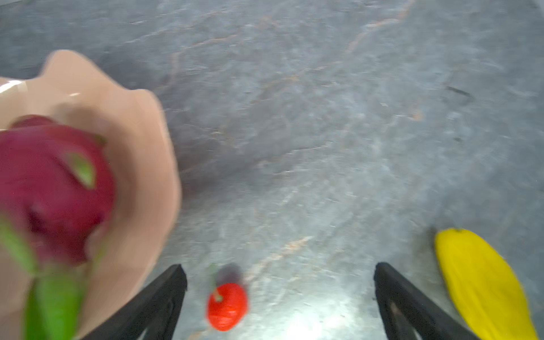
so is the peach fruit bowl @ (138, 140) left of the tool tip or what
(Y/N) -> Y
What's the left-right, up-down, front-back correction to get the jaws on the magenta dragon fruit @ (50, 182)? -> left by 17.4 cm, up by 1.1 cm, forward by 7.0 cm
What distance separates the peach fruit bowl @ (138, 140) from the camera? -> approximately 19.6 cm
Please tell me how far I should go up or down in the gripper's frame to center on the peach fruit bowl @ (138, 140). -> up by 2.2 cm
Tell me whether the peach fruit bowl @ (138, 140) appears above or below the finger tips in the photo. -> above
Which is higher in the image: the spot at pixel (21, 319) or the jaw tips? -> the jaw tips
